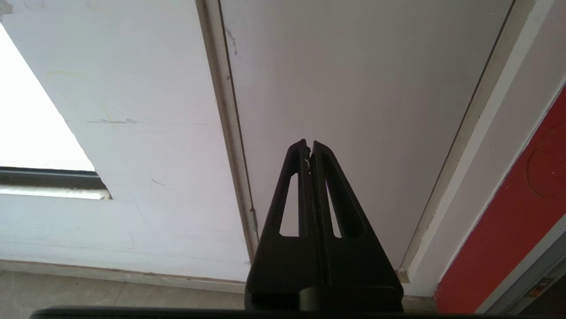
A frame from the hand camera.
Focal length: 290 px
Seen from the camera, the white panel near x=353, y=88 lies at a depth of 565 mm.
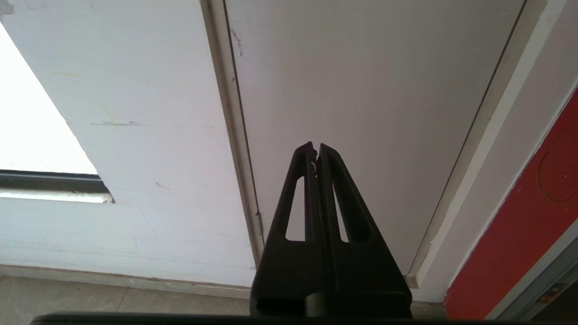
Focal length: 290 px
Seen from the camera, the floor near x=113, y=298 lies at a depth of 1161 mm.
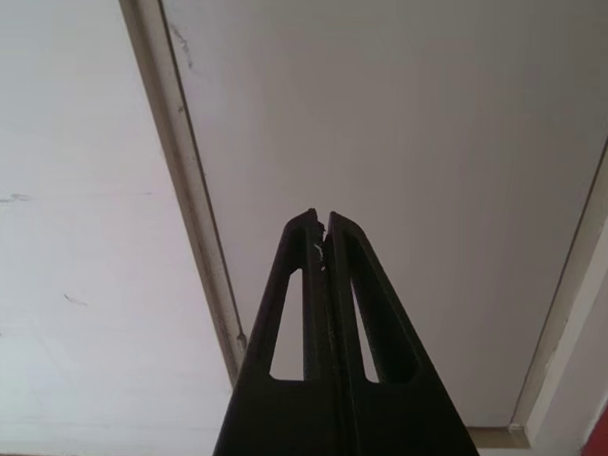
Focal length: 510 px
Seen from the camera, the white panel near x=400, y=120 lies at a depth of 580 mm.
